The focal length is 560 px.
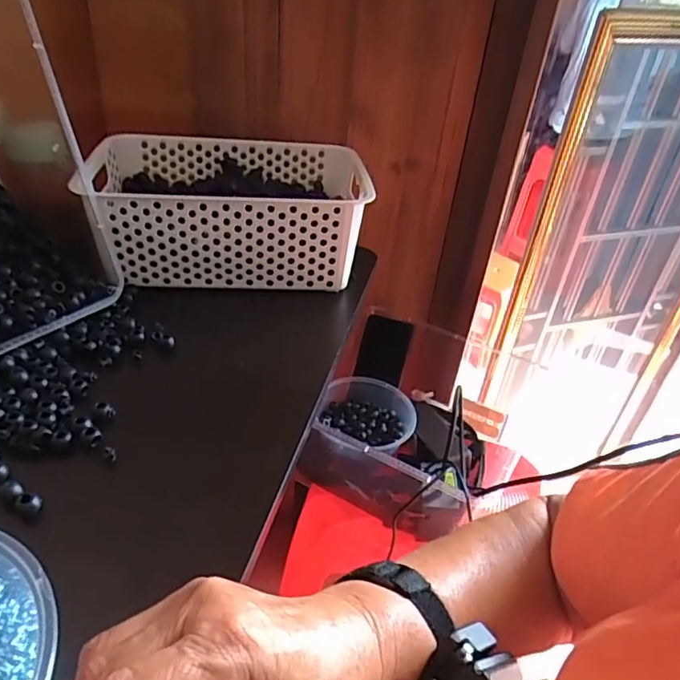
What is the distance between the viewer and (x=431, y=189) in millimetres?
823

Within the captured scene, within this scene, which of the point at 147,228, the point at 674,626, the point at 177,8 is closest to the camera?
the point at 674,626

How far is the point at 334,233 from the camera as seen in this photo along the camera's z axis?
58.8 centimetres

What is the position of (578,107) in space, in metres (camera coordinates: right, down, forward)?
(0.285, -0.278, 0.687)

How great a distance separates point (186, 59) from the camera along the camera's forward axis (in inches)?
28.96

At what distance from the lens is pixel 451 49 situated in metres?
0.803

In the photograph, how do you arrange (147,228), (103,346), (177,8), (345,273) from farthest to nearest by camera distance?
(177,8) > (345,273) > (147,228) > (103,346)

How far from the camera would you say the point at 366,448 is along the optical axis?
0.631 meters

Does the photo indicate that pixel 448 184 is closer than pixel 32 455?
No

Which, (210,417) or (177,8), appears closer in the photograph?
(210,417)

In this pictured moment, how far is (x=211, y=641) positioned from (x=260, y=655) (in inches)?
0.72

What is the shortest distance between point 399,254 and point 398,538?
0.431 m

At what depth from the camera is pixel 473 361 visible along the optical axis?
173.5 cm

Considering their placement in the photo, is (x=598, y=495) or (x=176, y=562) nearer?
(x=598, y=495)

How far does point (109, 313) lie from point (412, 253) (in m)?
0.501

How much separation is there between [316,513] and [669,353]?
743mm

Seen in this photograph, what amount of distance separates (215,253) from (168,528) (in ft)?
0.959

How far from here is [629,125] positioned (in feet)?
2.408

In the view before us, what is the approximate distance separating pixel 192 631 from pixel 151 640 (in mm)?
17

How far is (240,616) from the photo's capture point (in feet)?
0.660

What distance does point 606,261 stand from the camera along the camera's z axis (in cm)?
87.1

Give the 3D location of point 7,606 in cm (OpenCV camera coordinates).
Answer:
(-18.0, 14.4, 29.0)

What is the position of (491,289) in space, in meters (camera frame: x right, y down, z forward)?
(0.438, -0.146, 1.640)
